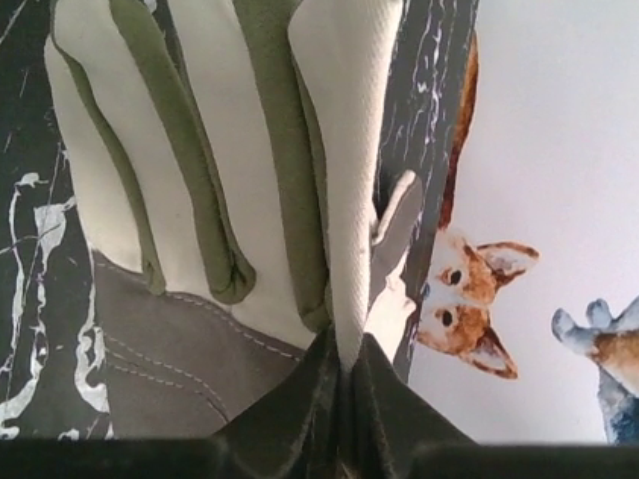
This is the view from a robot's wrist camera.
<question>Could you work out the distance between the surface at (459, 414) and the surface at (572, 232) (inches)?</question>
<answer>9.4 in</answer>
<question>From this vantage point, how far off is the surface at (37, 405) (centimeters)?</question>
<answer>24.4 cm</answer>
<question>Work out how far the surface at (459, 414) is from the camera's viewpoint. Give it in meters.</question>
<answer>0.658 m</answer>
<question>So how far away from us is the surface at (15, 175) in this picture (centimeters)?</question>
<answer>21.9 cm</answer>
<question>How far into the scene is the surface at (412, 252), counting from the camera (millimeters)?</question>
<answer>542 mm</answer>
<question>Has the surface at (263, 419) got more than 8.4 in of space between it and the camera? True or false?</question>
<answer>false</answer>
